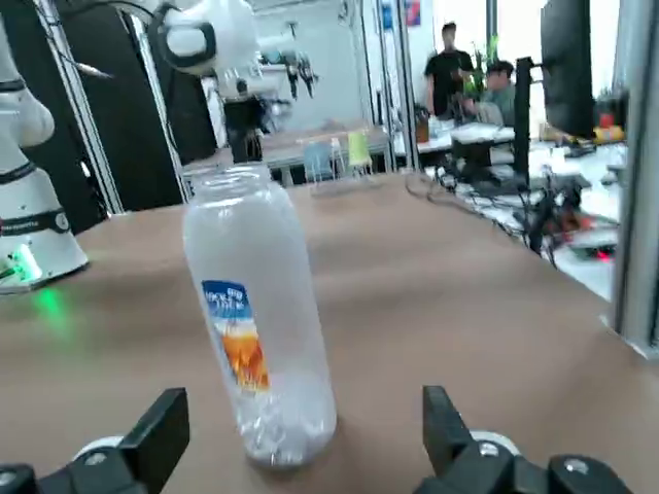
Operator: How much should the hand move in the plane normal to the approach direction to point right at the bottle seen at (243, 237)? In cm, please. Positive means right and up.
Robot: -5.0, 4.9
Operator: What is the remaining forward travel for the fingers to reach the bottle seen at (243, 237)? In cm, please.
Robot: 11.7
